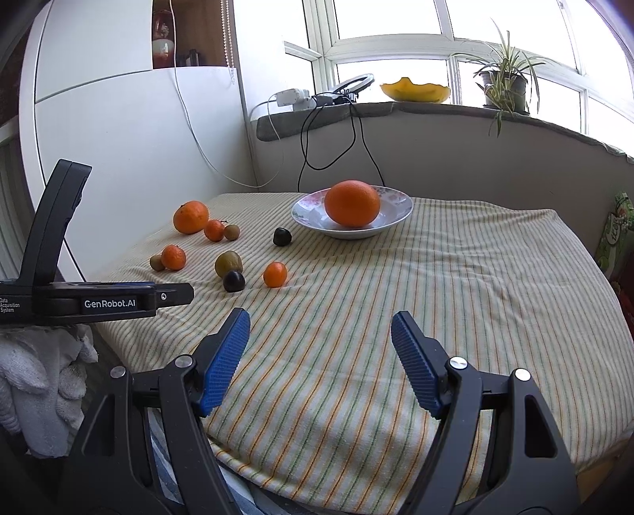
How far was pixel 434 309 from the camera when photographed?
193 millimetres

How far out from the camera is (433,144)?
0.513 m

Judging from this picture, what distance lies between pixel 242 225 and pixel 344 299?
10.73 inches

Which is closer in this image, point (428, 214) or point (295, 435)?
point (295, 435)

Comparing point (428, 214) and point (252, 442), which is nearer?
point (252, 442)

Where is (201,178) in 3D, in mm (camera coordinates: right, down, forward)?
(-318, -195, 589)

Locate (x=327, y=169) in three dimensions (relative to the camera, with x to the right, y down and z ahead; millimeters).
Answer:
(24, -230, 664)

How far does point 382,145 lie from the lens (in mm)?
571

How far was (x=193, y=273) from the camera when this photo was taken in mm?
294

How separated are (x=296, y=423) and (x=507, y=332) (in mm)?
180

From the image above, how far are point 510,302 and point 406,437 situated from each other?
161 mm

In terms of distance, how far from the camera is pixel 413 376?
0.265 ft

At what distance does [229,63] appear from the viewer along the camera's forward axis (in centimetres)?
56.2

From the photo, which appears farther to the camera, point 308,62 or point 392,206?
point 308,62

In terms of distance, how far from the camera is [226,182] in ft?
2.207

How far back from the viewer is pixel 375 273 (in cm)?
25.1

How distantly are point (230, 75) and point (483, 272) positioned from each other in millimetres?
812

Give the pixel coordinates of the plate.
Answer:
(400, 211)
